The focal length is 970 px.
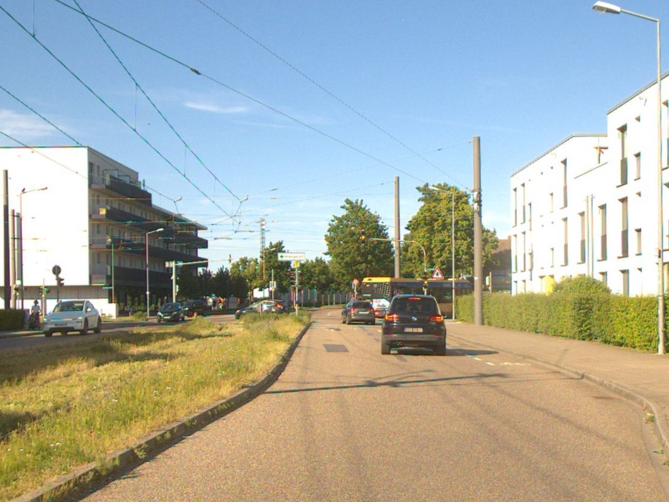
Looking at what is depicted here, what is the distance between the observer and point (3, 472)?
26.8 ft

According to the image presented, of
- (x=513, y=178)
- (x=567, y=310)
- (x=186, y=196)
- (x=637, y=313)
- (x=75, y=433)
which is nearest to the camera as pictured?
(x=75, y=433)

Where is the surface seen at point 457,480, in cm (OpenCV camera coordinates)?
(106, 188, 826)

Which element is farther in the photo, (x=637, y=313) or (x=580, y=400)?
(x=637, y=313)

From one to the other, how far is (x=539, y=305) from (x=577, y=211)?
9455 mm

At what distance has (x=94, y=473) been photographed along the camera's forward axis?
7.84m

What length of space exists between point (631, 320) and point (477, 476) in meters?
20.7

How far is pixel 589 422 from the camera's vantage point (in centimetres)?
1226

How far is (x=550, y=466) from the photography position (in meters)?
8.92

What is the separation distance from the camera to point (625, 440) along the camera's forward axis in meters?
10.7

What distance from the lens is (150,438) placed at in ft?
31.9

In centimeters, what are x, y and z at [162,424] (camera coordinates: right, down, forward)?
(-187, 180, 1066)

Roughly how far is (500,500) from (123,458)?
3463 mm

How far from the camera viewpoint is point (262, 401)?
14.3m

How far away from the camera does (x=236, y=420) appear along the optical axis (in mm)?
11934

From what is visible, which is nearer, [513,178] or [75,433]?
[75,433]

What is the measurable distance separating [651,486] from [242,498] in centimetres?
339

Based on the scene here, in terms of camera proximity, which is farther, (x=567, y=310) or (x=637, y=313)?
(x=567, y=310)

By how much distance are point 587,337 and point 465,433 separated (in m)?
23.0

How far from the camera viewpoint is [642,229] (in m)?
37.3

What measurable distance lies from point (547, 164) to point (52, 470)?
48.4 metres

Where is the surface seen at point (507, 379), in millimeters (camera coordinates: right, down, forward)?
(3417, 2406, 18939)

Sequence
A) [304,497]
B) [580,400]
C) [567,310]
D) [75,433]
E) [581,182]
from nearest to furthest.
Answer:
1. [304,497]
2. [75,433]
3. [580,400]
4. [567,310]
5. [581,182]
